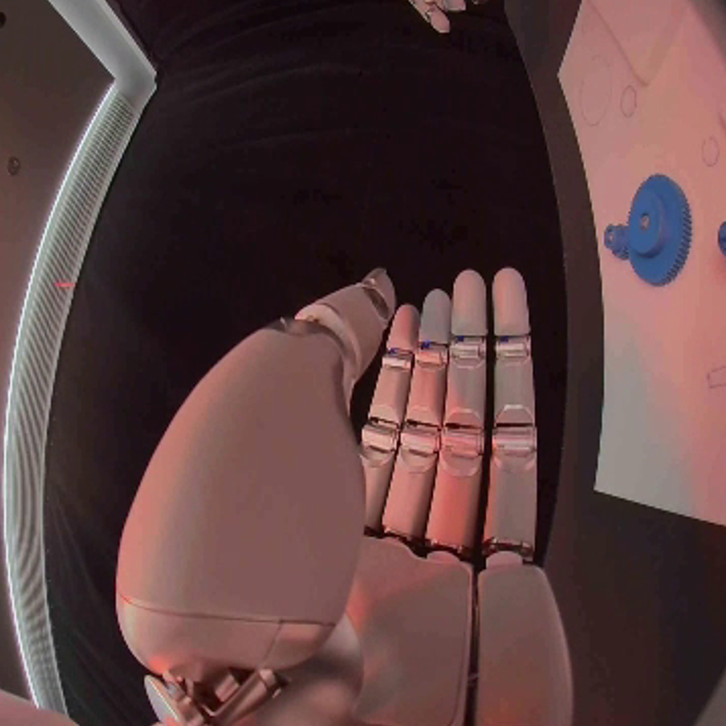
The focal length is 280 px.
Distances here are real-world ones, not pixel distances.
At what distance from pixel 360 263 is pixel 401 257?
0.310ft

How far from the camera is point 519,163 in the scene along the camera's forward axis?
1.956ft

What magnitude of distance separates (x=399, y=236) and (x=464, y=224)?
0.514 feet

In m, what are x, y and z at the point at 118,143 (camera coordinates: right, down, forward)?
(-1.189, -0.917, 0.864)

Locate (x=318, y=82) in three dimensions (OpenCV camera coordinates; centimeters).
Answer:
(-12.3, -74.7, 72.9)

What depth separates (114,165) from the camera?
2.850 ft

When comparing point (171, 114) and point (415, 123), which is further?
point (171, 114)

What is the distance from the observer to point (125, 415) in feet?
2.165

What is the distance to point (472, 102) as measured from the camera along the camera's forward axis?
0.636m

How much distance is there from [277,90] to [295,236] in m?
0.526

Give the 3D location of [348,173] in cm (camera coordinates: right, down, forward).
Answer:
(-2.9, -40.2, 66.8)

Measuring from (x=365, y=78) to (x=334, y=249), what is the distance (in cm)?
50.8

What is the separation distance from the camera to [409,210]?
2.055ft

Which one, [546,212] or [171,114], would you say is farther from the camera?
[171,114]

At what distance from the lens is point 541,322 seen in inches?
20.41

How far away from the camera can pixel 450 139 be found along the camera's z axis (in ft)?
2.085

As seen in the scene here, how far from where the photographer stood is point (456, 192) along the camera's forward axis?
61.4cm

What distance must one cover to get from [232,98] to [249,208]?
49.0 centimetres

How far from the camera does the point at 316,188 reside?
2.223 ft

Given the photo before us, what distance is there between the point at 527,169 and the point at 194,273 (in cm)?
95.6

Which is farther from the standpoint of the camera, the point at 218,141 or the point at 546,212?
the point at 218,141
